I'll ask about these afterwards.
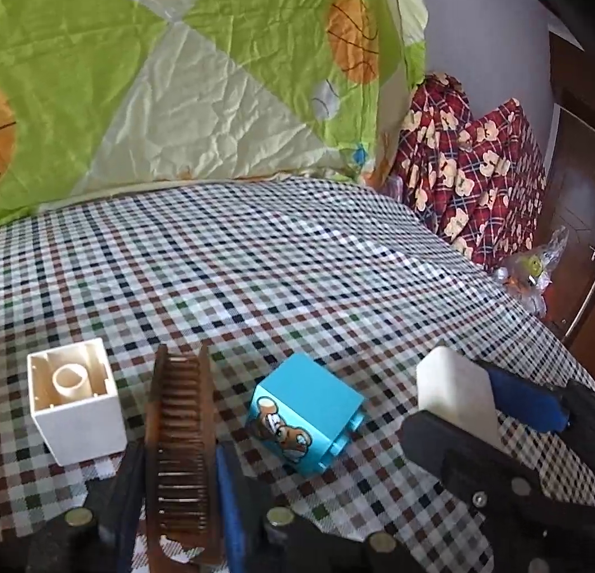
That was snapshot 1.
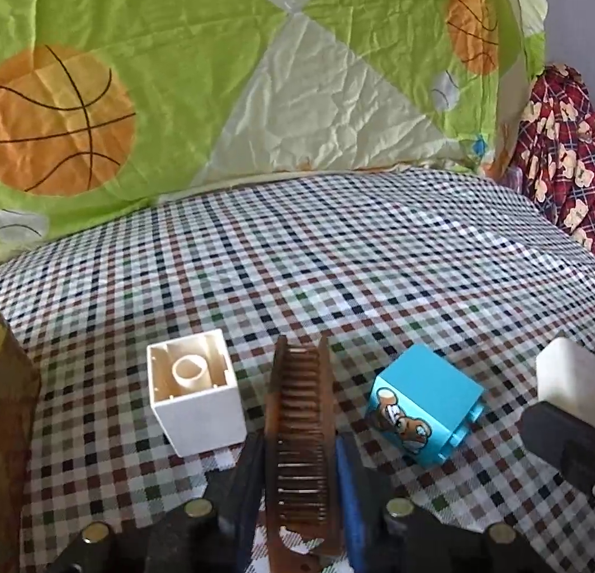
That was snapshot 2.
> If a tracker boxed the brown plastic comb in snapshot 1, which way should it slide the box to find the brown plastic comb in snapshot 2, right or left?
right
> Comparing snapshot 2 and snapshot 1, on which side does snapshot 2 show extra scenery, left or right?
left
